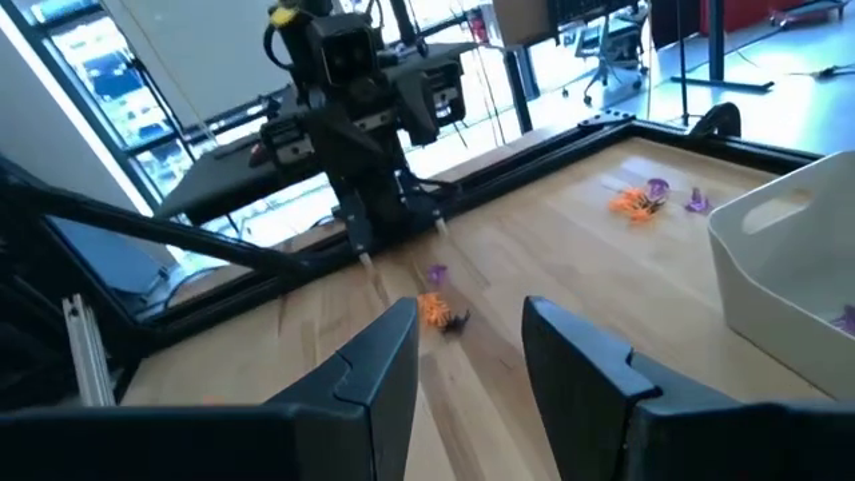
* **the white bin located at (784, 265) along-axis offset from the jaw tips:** 190mm.
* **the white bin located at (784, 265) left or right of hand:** Right.
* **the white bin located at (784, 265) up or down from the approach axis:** Down.
